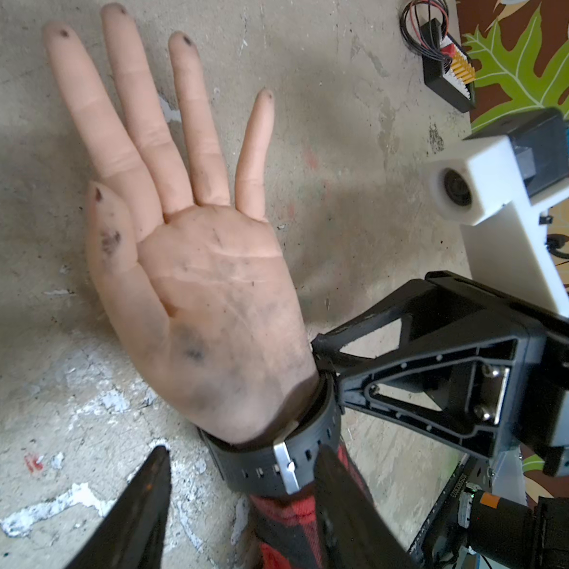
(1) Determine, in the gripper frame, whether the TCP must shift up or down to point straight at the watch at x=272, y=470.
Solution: down
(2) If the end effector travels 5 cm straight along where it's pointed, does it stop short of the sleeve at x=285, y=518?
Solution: No
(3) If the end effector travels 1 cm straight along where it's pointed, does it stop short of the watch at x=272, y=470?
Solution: Yes
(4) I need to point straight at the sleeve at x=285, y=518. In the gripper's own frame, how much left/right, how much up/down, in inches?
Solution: 0.7 to the right, 2.8 down
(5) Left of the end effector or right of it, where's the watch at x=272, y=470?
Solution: right
